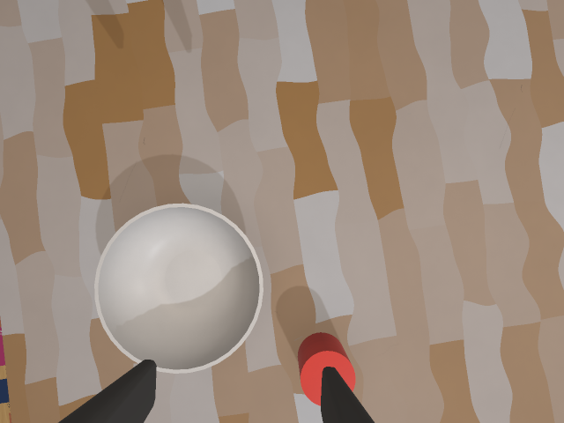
camera range to the bowl at pixel (179,287):
27.9 cm
range to the cylinder at pixel (319,357):
24.1 cm
point (469,108) camera depth:
29.0 cm
distance camera to point (182,395):
28.0 cm
depth reading for point (19,67):
29.0 cm
estimated depth of point (120,152):
28.8 cm
